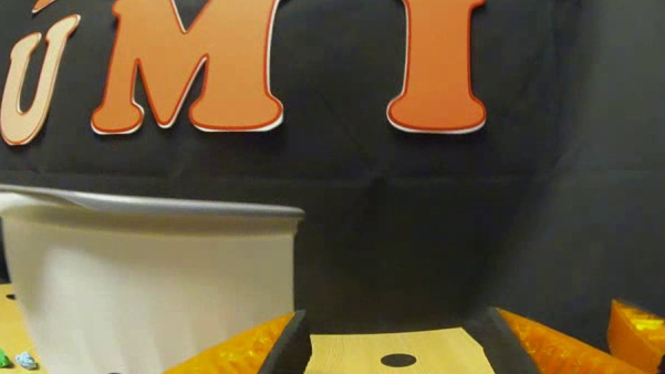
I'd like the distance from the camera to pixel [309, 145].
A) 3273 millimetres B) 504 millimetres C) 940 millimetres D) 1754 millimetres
B) 504 millimetres
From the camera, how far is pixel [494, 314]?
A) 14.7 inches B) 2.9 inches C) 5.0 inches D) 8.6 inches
C) 5.0 inches
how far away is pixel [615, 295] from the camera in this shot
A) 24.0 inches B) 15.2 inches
B) 15.2 inches
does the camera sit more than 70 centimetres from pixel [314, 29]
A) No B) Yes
A) No
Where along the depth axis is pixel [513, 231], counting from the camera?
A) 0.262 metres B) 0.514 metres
B) 0.514 metres
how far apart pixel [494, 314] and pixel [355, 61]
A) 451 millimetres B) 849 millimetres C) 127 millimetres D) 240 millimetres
A) 451 millimetres
